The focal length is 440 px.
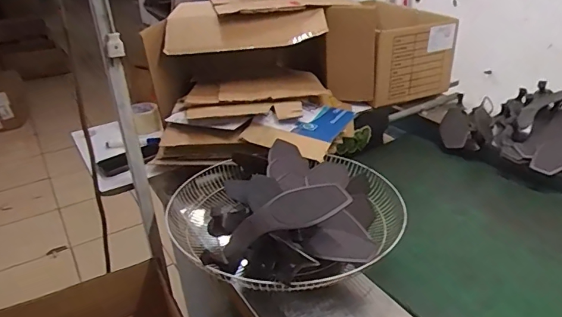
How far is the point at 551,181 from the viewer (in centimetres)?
98.8

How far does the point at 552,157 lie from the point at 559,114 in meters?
0.151

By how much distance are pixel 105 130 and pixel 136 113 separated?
12.0 centimetres

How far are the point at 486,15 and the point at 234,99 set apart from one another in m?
1.499

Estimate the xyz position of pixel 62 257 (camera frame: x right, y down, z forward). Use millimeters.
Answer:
(-1064, 483, 2140)

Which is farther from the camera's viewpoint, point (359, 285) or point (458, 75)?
point (458, 75)

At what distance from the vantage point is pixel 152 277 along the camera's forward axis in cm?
105.2

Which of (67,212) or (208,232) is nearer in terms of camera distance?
(208,232)

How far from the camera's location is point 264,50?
1.232 m

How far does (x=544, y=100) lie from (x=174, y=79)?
101.5cm

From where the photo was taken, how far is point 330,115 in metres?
1.092

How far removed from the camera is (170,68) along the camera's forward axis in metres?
1.281

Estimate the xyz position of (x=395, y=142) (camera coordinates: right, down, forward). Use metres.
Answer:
(0.350, -0.048, 1.339)

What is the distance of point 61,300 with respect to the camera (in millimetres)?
1013

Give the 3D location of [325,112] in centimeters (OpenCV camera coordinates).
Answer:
(11.3, -11.7, 111.5)

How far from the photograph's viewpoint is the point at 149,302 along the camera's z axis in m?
1.070

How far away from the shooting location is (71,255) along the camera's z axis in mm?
2160

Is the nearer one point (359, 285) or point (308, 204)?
point (308, 204)

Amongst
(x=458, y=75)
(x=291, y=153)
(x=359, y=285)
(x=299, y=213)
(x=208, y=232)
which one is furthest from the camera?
(x=458, y=75)

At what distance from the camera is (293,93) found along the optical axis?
1.117 meters

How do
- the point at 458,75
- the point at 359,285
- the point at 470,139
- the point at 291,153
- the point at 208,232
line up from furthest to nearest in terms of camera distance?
the point at 458,75, the point at 470,139, the point at 291,153, the point at 208,232, the point at 359,285

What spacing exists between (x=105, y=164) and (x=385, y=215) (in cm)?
72.6

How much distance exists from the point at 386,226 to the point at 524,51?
157.0 cm
